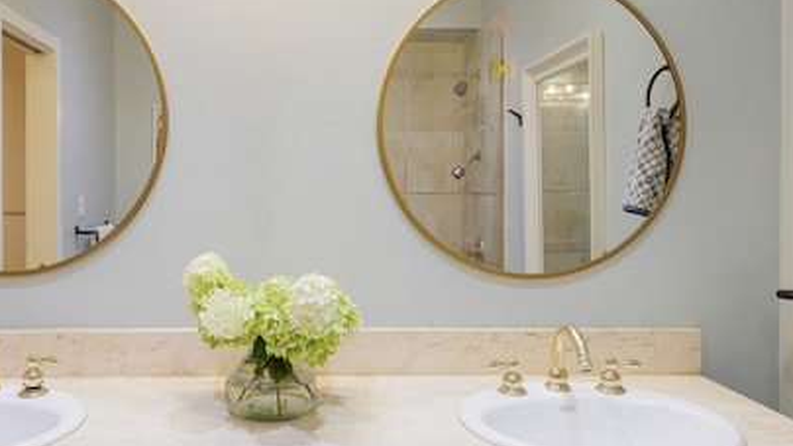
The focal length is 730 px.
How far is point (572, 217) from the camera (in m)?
1.62
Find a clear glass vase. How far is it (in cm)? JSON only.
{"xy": [269, 390], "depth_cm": 134.2}
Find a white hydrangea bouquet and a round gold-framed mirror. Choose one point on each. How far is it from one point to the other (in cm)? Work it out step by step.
White hydrangea bouquet: pixel (269, 327), depth ≈ 131.3 cm
Round gold-framed mirror: pixel (6, 114), depth ≈ 159.3 cm
Gap in the image plane ≈ 71.9 cm
Depth gap = 159.3 − 131.3 = 28.0 cm
Distance = √(gap in the image plane² + depth gap²) = √(71.9² + 28.0²) = 77.2 cm
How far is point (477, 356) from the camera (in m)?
1.61
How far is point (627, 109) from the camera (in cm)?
161.4
